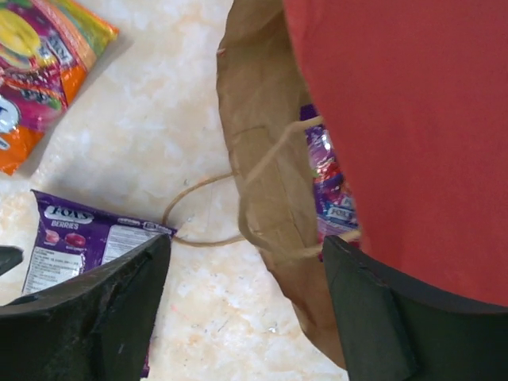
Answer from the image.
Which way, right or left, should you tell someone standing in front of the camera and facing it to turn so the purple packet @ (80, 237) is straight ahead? right
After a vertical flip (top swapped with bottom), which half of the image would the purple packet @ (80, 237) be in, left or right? left
